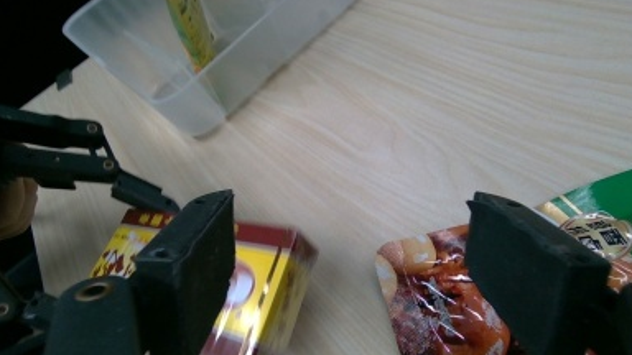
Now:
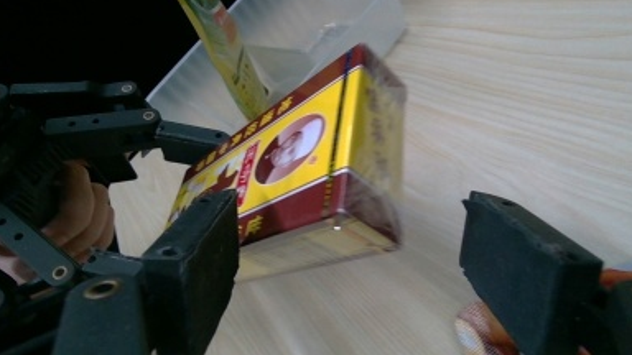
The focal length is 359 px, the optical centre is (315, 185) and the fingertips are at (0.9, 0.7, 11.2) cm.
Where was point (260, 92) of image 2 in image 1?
[207, 32]
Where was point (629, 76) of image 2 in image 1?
[540, 65]
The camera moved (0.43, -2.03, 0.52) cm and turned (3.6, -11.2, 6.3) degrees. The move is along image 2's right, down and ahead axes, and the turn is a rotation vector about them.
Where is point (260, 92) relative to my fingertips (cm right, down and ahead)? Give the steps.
Same point in image 1: (207, 32)
Lens distortion: small, but there's too little parallax to triangulate reliably
Depth by eye ~ 30.8 cm
Right of the camera = (x - centre x) * depth / focal length = (260 - 315) * 30.8 / 359 = -4.7 cm
Down from the camera = (y - centre y) * depth / focal length = (92 - 185) * 30.8 / 359 = -8.0 cm
From the fingertips = (right, down, depth) - fingertips = (-4.7, -8.0, 30.8) - (0.9, 0.7, 11.2) = (-5.6, -8.7, 19.6) cm
Between the fingers? no
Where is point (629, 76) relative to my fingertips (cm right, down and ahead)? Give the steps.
Same point in image 1: (540, 65)
Lens distortion: small
With the camera's turn undone = (540, 65) rotated by (-3.6, 11.2, -6.3) degrees = (629, 42)
Parallax in y = 42 - 76 = -34 px
Pixels from centre = 42 - 185 = -143 px
Depth = (focal length * move down - pixels from centre * move ahead) / parallax = (359 * (-2.03) - (-143) * 0.52) / (-34) = (-728.77 - (-74.36)) / (-34) = -654.41 / (-34) = 19.2 cm
Right of the camera = (x - centre x) * depth / focal length = (629 - 315) * 19.2 / 359 = 16.8 cm
Down from the camera = (y - centre y) * depth / focal length = (76 - 185) * 19.2 / 359 = -5.8 cm
From the fingertips = (right, down, depth) - fingertips = (16.8, -5.8, 19.2) - (0.9, 0.7, 11.2) = (15.9, -6.5, 8.0) cm
Between the fingers? no
